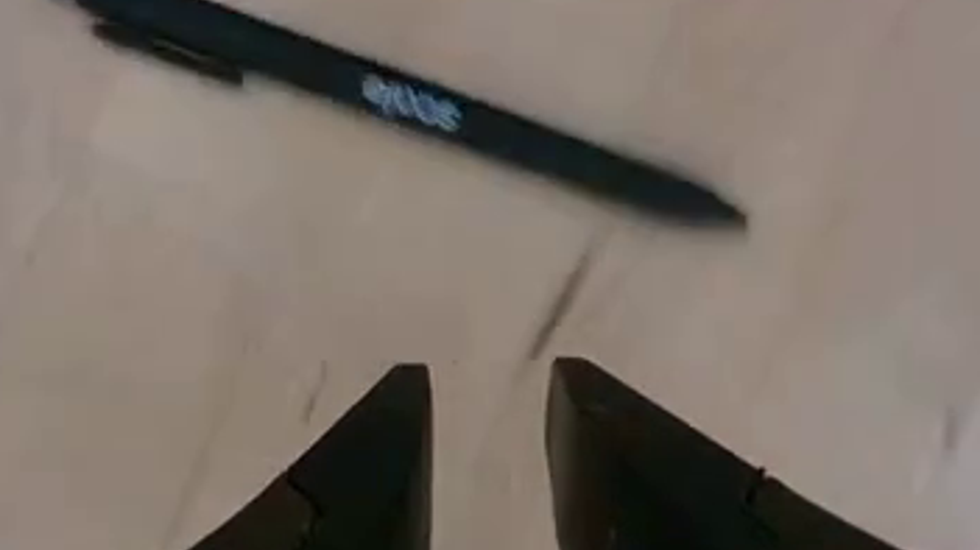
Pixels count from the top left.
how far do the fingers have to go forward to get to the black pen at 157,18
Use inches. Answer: about 3.1 inches
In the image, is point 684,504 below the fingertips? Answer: yes
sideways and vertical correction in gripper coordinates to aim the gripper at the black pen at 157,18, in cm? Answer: left 5.3 centimetres / up 3.8 centimetres
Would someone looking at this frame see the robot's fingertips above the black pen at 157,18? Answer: no
